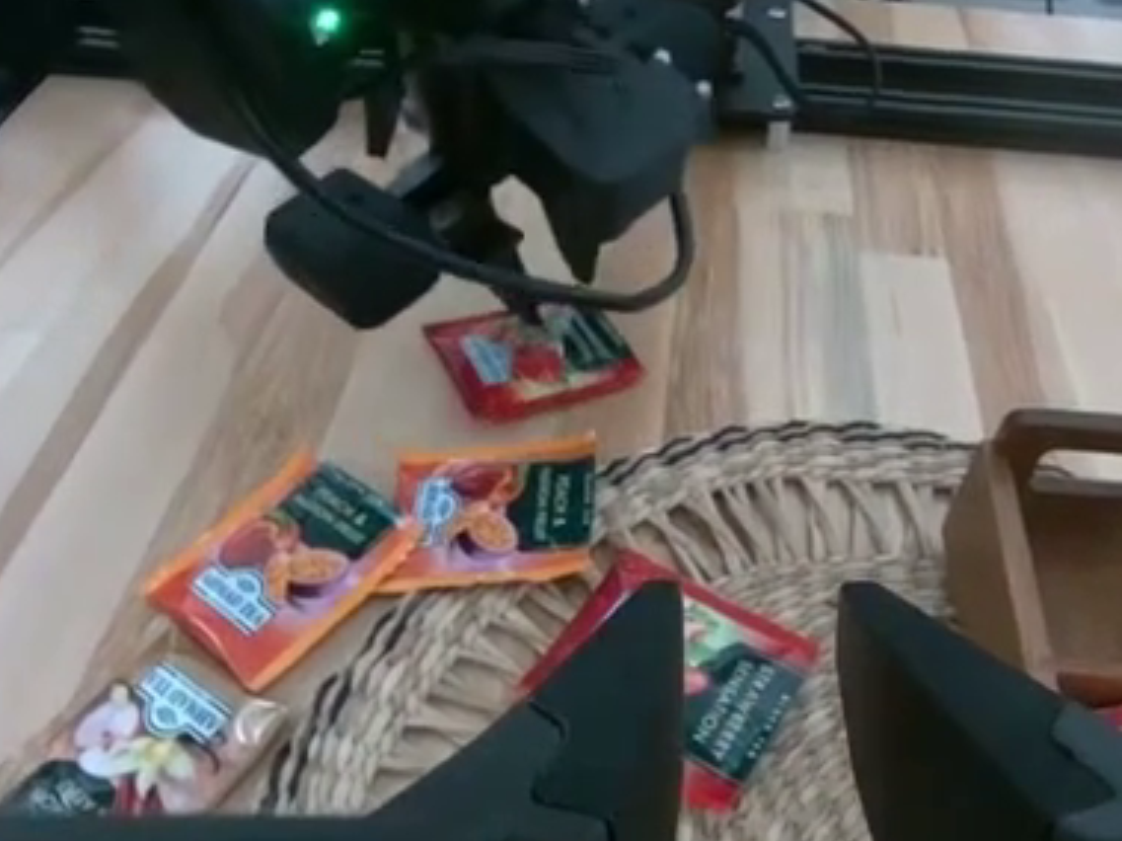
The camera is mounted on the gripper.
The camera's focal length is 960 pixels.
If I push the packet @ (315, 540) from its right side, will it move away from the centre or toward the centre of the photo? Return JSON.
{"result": "away from the centre"}

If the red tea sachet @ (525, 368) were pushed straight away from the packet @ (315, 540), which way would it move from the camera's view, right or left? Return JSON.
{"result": "right"}

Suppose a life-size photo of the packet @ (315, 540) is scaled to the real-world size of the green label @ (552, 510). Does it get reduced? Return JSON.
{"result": "yes"}

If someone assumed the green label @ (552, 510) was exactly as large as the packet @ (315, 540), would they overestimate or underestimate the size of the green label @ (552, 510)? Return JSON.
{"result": "overestimate"}

